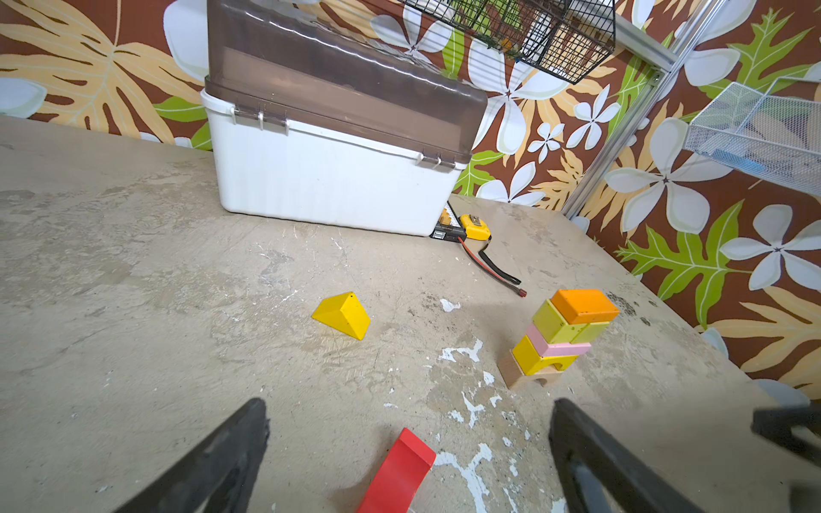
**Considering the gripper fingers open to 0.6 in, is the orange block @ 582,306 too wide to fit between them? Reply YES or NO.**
YES

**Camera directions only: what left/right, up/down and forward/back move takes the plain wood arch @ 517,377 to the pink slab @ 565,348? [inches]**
right 1.5, up 1.4, back 0.8

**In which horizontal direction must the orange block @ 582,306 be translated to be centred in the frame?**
left

